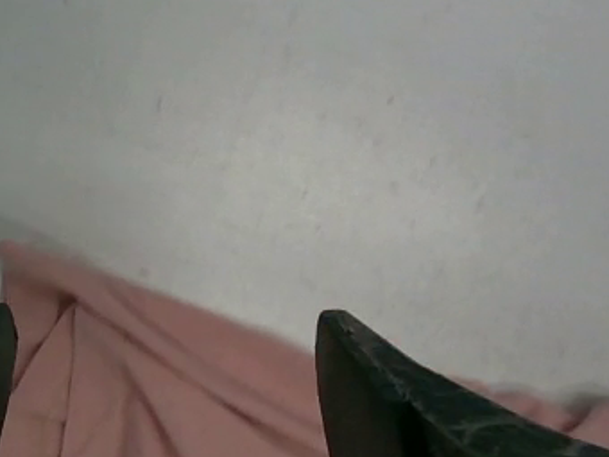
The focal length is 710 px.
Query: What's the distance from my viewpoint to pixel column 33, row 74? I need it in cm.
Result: I'd say 31.5 cm.
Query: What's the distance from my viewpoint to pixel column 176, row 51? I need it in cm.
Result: I'd say 33.0 cm.
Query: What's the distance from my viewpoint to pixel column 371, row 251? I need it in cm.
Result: I'd say 35.8 cm.
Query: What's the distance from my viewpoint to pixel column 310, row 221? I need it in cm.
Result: I'd say 35.0 cm.
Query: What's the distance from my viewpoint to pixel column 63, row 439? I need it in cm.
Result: I'd say 32.9 cm.
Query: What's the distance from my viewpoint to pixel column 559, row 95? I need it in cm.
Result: I'd say 37.4 cm.
